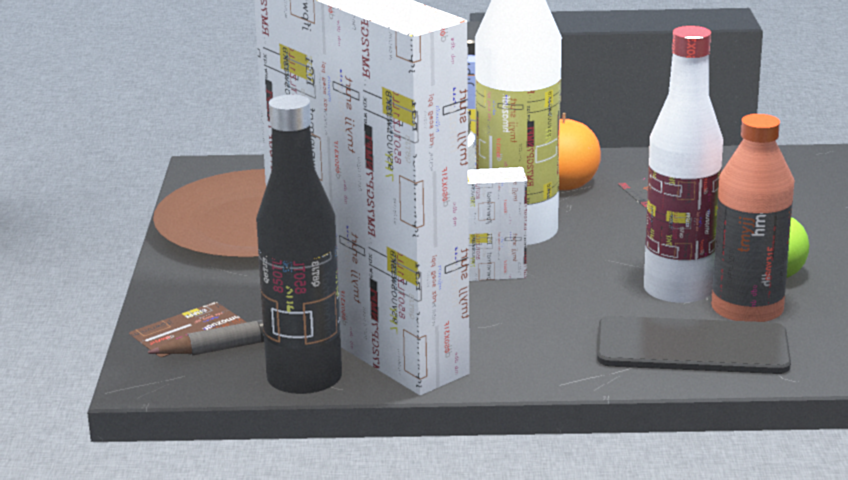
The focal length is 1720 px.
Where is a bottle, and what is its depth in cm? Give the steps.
Location: (684, 178)
Endpoints: (677, 301), (692, 26)
Span in pixels = √((692 − 677)² + (301 − 26)²) = 275 px
Physical span ≈ 23.5 cm
Distance from the camera = focal length × physical span ÷ span in pixels = 1720 × 23.5 ÷ 275 = 147.0 cm
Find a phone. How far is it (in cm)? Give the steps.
Location: (693, 344)
Endpoints: (598, 340), (788, 348)
Span in pixels = √((788 − 598)² + (348 − 340)²) = 190 px
Physical span ≈ 15.1 cm
Distance from the camera = focal length × physical span ÷ span in pixels = 1720 × 15.1 ÷ 190 = 136.7 cm
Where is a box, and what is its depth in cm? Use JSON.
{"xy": [384, 169], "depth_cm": 127.8}
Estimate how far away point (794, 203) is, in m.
1.639
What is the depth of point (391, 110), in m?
1.249
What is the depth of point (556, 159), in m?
1.555
